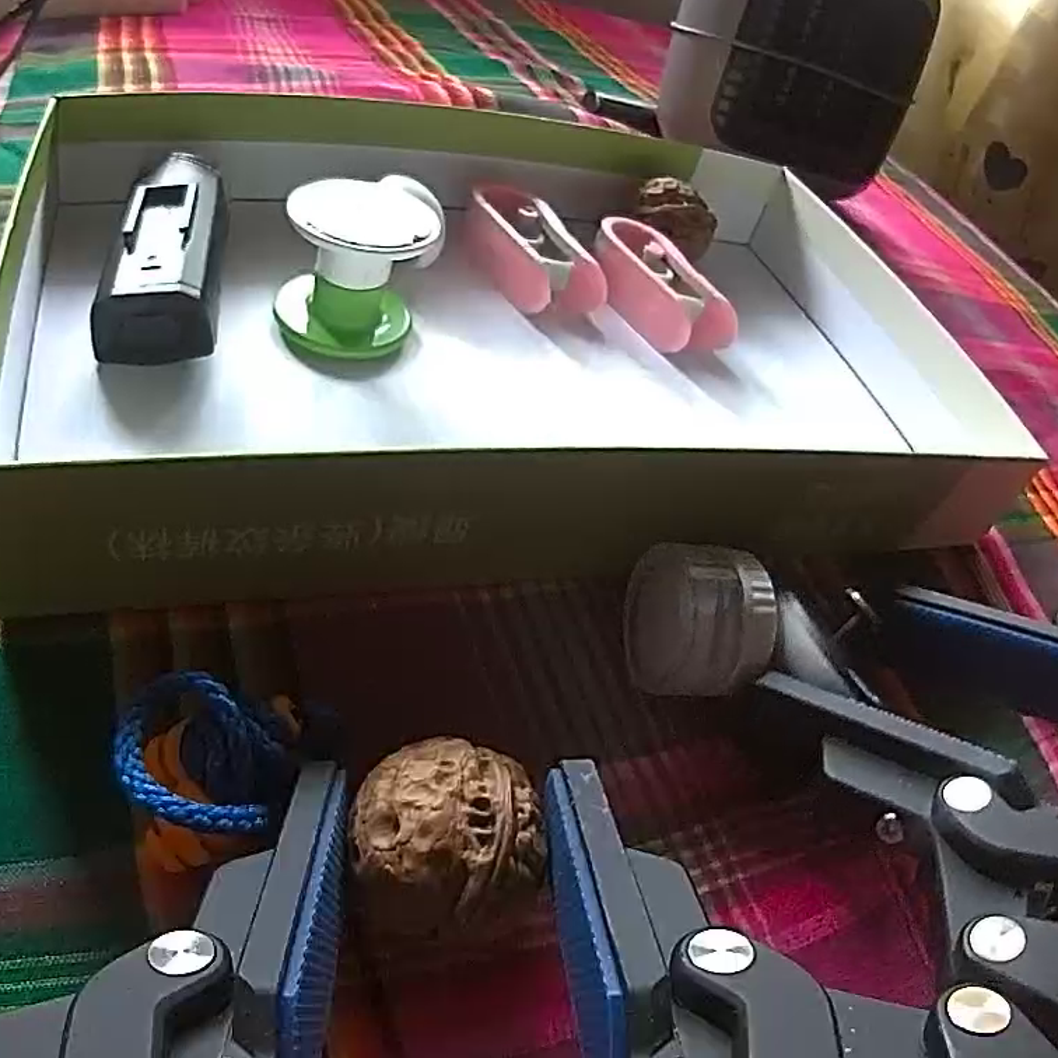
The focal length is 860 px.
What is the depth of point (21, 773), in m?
0.120
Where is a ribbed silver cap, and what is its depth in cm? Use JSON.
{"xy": [690, 617], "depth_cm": 13.8}
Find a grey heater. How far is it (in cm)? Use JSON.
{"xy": [795, 37], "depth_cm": 28.4}
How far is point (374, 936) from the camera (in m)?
0.117
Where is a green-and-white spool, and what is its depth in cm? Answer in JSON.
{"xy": [347, 266], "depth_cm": 17.8}
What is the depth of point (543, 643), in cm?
15.8
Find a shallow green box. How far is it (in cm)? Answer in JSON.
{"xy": [448, 542], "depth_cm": 14.5}
